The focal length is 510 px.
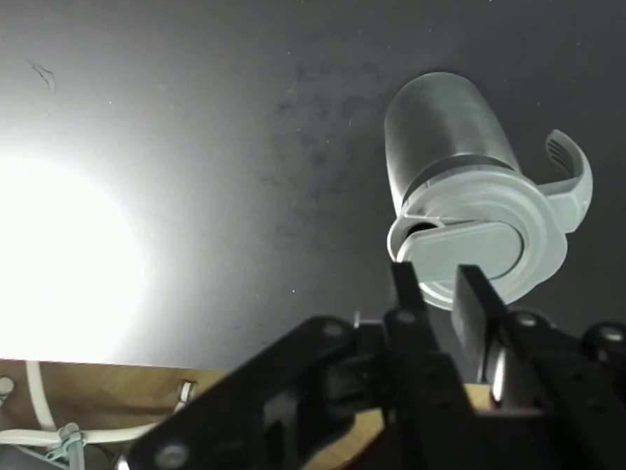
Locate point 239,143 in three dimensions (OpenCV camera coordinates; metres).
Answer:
(-0.073, -0.092, 0.518)

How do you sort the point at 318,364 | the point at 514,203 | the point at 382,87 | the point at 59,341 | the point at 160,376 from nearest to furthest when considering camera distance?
the point at 318,364 → the point at 514,203 → the point at 382,87 → the point at 59,341 → the point at 160,376

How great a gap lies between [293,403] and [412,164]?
0.791 feet

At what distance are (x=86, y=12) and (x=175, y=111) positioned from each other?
0.360 feet

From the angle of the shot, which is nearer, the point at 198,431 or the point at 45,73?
the point at 198,431

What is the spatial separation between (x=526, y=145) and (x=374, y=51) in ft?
0.561

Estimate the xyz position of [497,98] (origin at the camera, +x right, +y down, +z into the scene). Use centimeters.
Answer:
(17.0, -12.6, 46.5)

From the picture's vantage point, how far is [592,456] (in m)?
0.074

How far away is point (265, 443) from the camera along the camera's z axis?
92mm

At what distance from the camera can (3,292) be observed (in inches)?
25.44

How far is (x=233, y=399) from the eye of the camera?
3.80 inches

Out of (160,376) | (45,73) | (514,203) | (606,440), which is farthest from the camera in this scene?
(160,376)

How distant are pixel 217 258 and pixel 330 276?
0.130 meters

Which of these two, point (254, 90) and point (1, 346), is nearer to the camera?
point (254, 90)

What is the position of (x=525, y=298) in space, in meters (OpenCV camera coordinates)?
(0.242, 0.073, 0.568)

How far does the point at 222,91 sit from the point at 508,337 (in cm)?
42.8

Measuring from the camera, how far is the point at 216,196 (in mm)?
551

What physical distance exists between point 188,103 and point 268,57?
9.3 centimetres

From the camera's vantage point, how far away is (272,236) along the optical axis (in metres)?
0.566

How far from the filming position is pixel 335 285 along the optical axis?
1.932 ft

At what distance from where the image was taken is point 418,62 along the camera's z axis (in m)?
0.459

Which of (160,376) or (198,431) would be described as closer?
(198,431)

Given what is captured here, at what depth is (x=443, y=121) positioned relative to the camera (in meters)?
0.343
